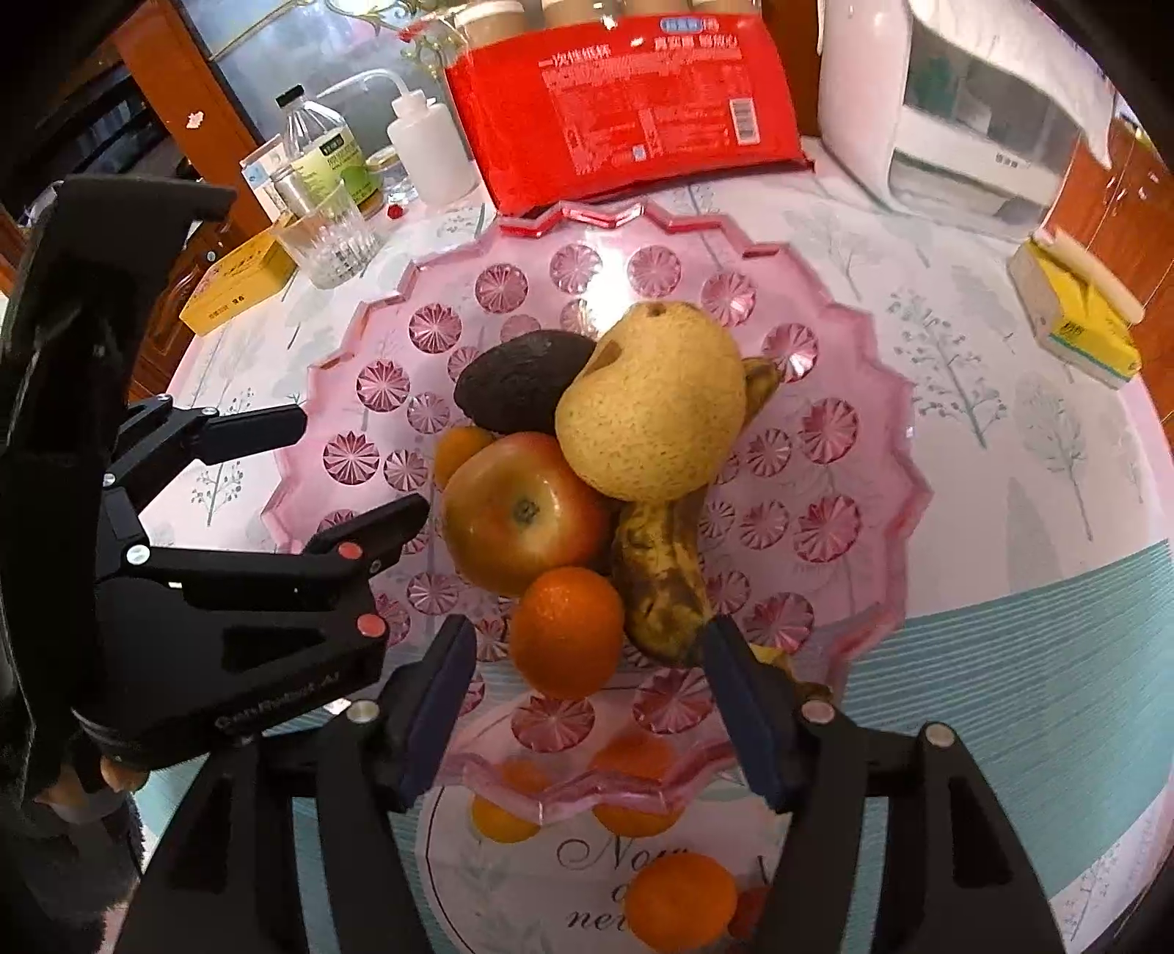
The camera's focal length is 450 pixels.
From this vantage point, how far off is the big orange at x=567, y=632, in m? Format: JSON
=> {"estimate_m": 0.135}
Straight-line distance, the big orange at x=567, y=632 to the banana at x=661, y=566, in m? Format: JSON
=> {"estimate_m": 0.042}
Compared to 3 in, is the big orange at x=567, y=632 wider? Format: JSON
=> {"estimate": false}
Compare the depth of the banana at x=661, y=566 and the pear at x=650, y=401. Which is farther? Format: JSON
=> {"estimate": "banana"}
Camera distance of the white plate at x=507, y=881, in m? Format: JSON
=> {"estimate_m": 0.155}
